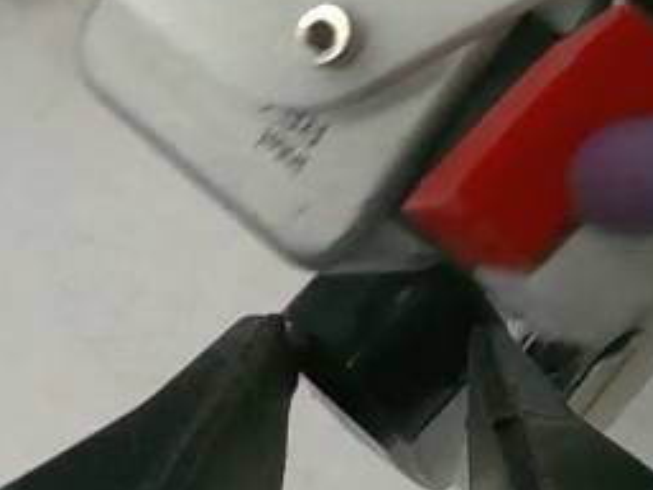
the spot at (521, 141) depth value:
9.1 centimeters
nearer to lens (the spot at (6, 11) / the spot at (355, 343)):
the spot at (355, 343)
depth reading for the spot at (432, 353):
14.3 centimeters
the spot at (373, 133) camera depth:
9.6 centimeters
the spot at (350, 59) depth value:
9.5 centimeters
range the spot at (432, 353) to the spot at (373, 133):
5.4 centimeters
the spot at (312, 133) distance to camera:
9.8 centimeters
